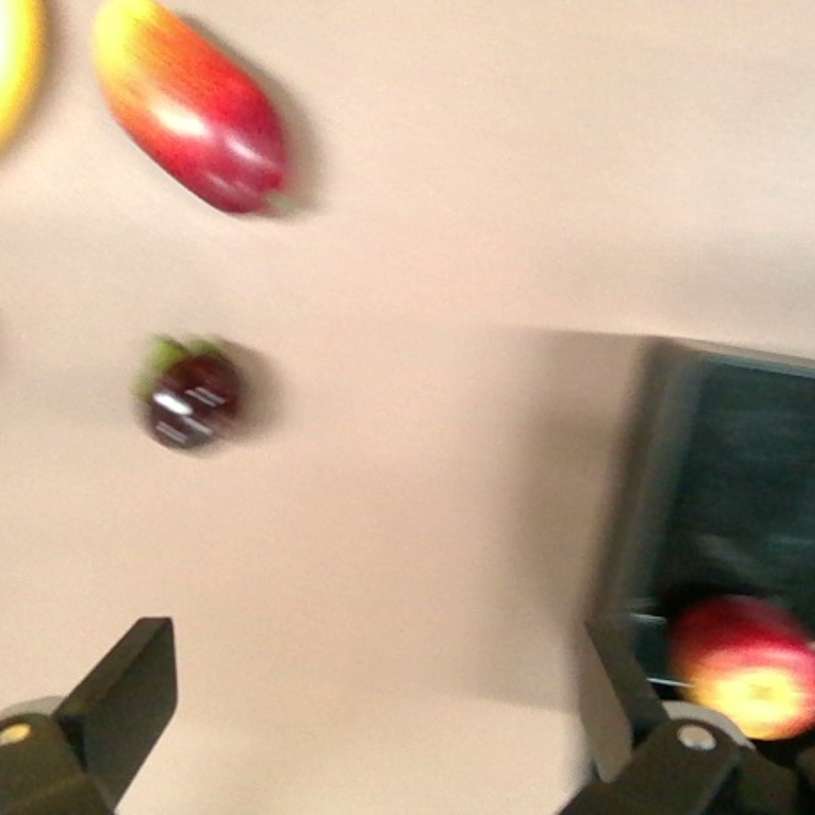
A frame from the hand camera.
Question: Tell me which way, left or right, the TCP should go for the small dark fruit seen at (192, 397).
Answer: left

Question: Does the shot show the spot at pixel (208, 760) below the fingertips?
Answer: yes

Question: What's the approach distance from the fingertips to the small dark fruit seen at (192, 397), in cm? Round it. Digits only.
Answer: 21

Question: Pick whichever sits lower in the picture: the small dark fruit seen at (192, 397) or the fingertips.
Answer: the fingertips

